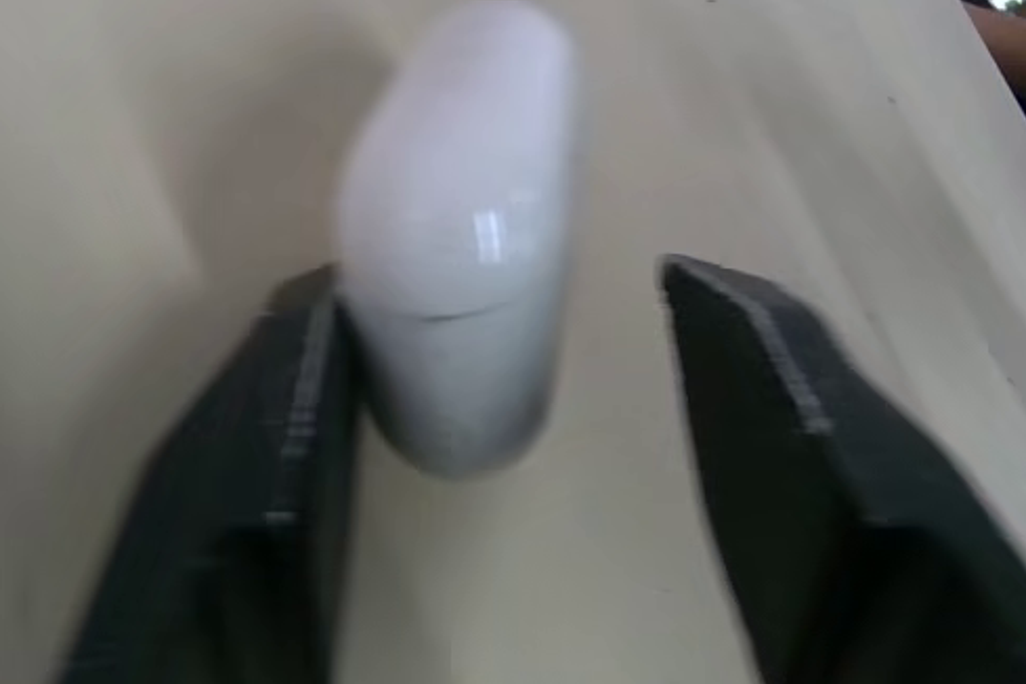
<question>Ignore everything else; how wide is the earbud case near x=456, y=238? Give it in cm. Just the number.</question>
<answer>2.4</answer>
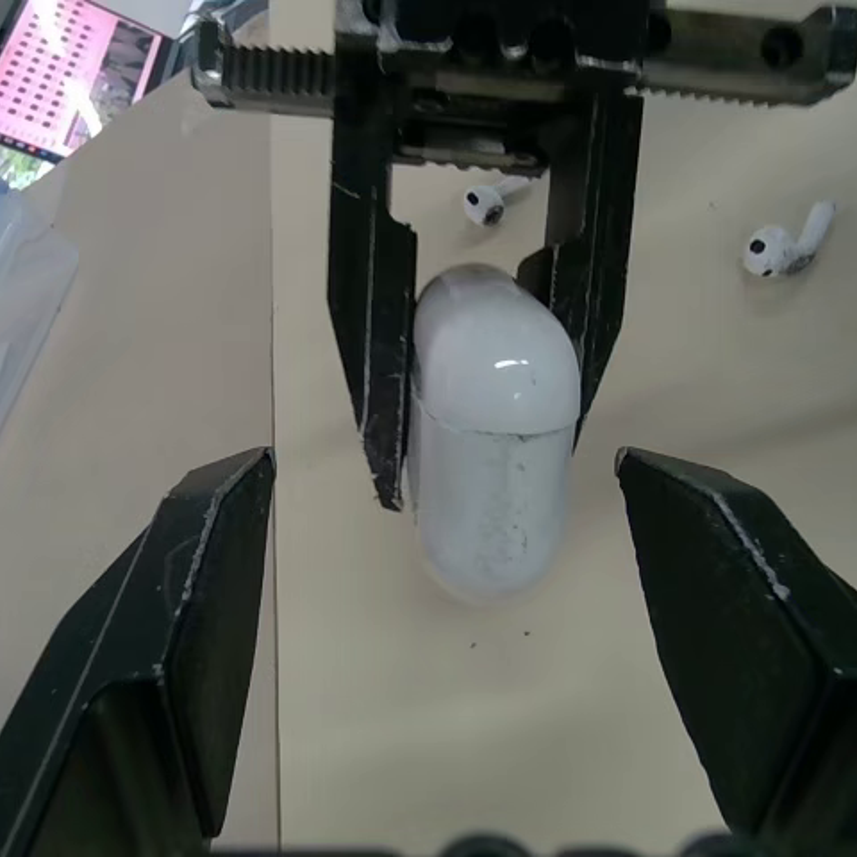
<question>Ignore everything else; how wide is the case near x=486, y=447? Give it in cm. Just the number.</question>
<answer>2.5</answer>
